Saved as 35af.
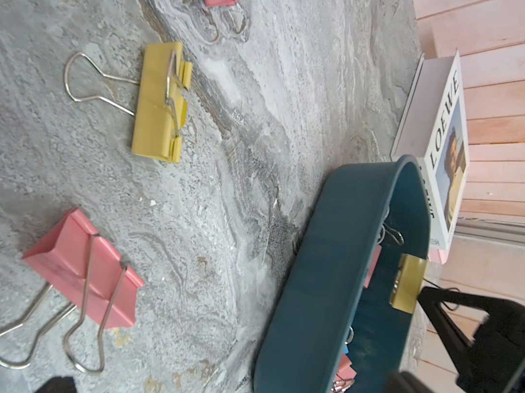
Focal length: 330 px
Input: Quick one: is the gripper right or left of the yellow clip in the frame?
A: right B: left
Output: A
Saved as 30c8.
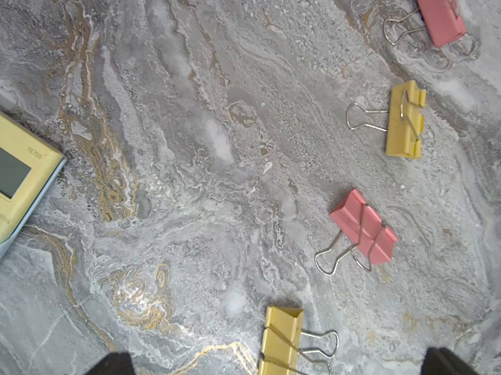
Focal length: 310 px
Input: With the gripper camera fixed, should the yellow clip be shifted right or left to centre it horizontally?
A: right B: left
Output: B
